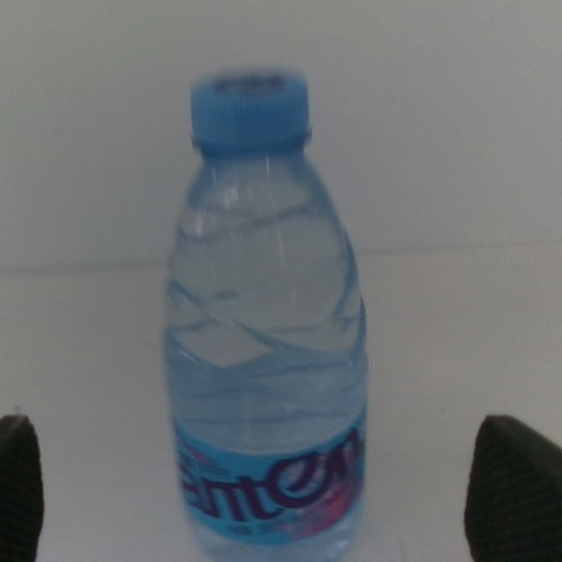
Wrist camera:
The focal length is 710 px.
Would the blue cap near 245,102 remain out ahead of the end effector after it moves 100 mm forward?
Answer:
No
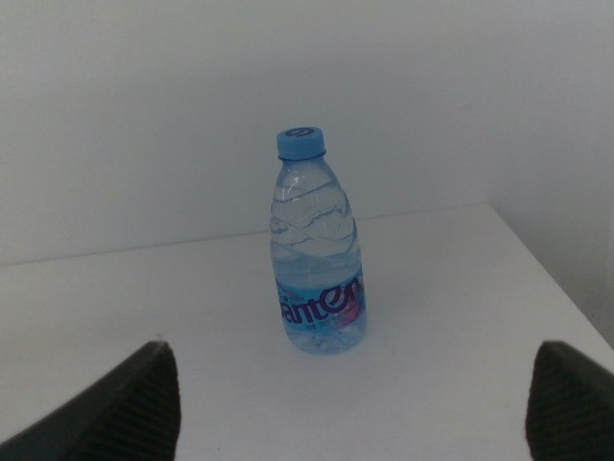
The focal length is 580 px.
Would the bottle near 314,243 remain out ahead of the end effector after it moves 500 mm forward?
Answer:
No
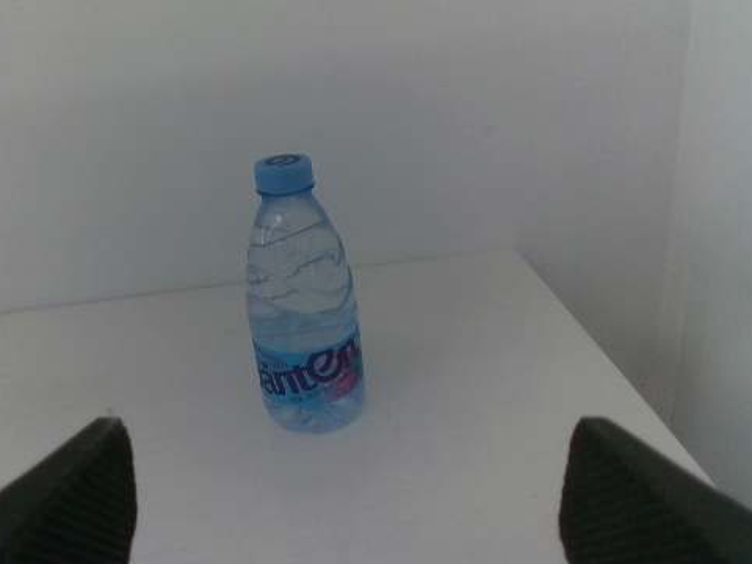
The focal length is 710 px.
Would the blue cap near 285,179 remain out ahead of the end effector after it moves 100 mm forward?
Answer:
Yes
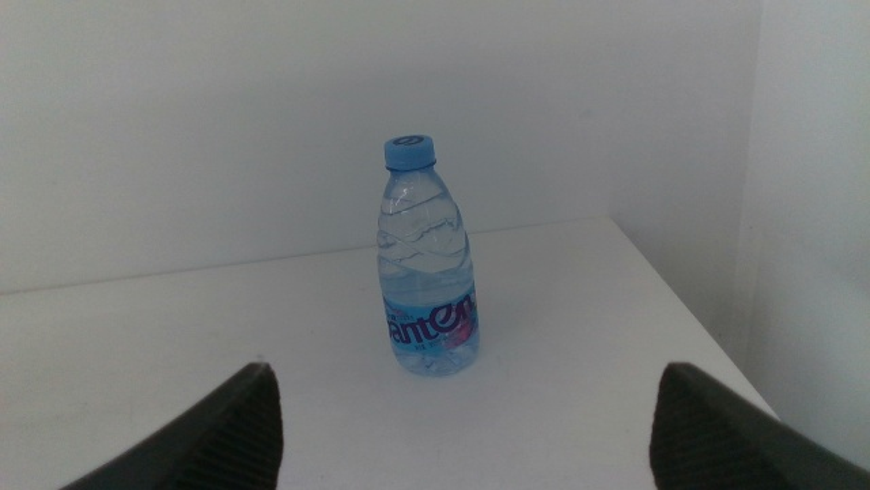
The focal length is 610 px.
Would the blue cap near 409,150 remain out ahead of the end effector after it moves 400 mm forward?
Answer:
No
